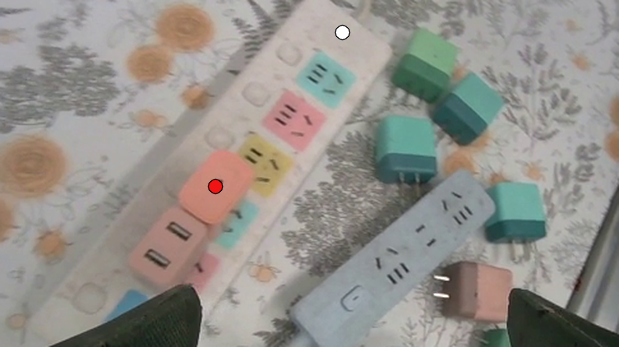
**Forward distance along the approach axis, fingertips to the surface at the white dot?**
274 mm

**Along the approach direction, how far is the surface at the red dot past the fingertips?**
115 mm

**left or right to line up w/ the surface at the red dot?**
Left

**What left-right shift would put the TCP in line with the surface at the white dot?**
8 mm to the left

